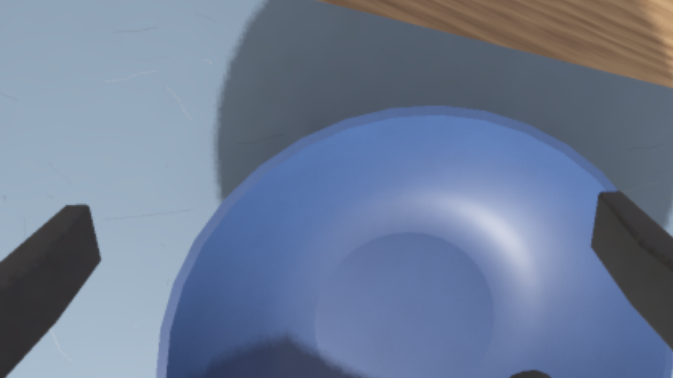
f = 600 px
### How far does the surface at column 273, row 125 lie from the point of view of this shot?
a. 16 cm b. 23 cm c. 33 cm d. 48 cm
b

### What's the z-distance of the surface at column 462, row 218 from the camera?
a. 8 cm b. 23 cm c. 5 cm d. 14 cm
b

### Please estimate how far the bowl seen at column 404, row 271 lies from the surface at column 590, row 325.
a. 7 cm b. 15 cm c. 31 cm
a

